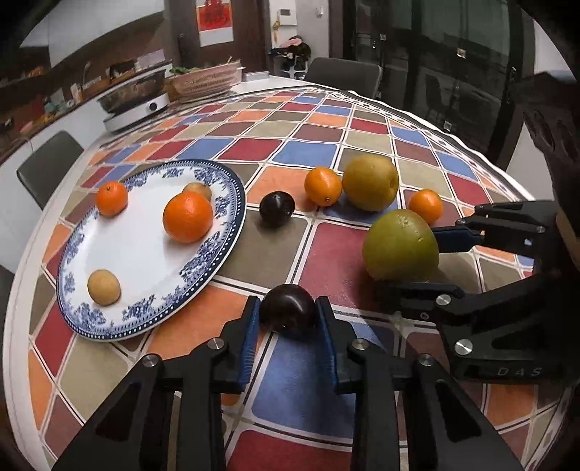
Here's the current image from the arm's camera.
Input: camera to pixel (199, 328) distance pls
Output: about 0.123m
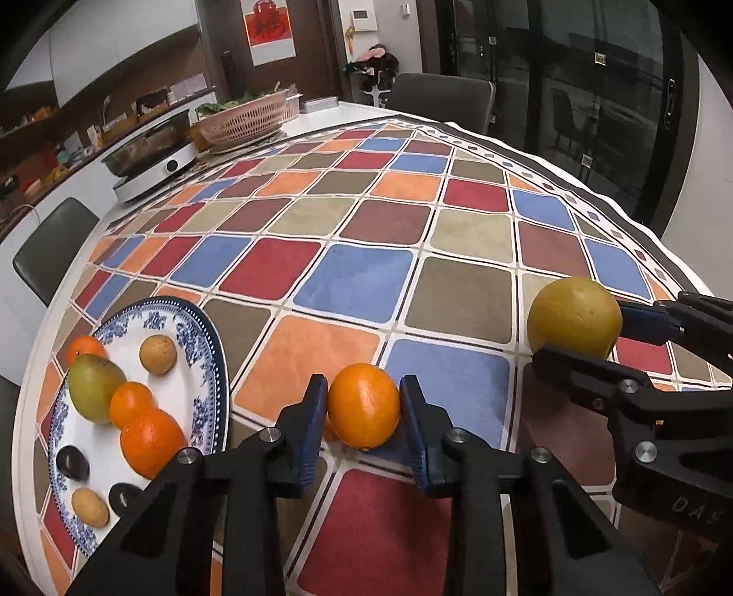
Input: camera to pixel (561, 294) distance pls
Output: about 0.099m
